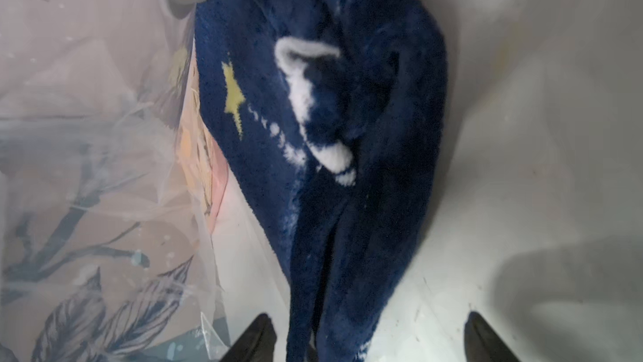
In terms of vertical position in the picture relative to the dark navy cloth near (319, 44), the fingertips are further down.
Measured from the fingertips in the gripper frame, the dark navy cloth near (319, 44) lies 1in left, 3in up and 2in forward.
